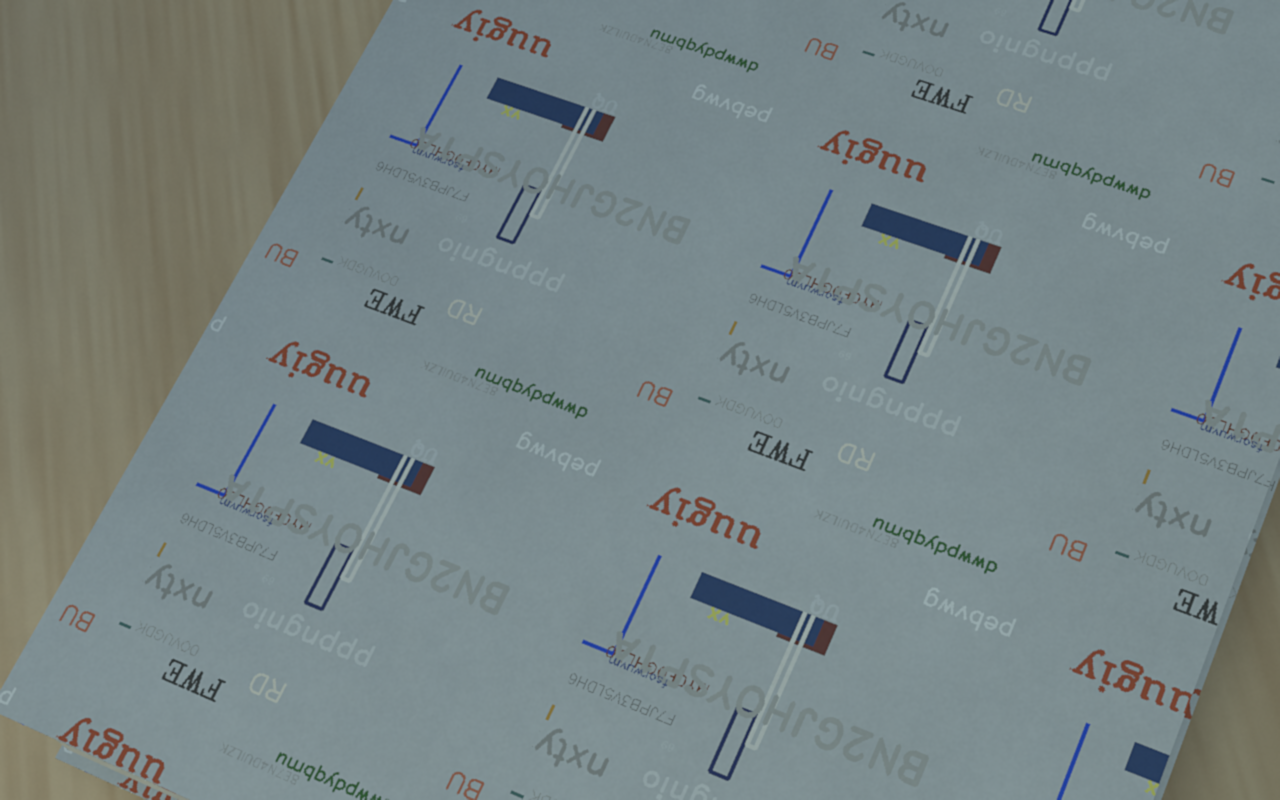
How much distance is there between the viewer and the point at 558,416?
1.128 feet

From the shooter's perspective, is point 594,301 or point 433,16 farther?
point 433,16

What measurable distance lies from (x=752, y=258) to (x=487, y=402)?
4.8 cm

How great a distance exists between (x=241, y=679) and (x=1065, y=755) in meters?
0.122

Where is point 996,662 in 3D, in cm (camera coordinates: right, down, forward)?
(5.2, 3.8, 32.0)

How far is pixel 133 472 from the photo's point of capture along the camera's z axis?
0.348 meters

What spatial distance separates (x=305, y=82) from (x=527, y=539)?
0.118m

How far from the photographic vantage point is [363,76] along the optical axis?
37.3cm

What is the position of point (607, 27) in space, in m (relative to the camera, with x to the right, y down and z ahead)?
(-0.005, -0.063, 0.372)

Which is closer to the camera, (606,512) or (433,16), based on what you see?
(606,512)

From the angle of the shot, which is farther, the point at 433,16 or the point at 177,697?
the point at 433,16

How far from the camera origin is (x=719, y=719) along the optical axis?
1.053 feet

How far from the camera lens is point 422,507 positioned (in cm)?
34.0

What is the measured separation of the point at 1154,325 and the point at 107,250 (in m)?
0.186

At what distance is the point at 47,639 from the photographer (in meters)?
0.338

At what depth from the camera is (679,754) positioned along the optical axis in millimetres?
320

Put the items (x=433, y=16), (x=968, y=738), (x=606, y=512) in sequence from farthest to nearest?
(x=433, y=16)
(x=606, y=512)
(x=968, y=738)

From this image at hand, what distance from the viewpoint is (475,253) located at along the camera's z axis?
0.357m

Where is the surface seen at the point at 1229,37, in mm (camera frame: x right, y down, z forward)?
(96, -59, 358)

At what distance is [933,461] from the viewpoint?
334 mm

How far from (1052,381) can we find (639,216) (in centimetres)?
7.1

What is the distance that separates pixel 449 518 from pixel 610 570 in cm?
2.7

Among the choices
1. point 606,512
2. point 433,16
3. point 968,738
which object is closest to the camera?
point 968,738
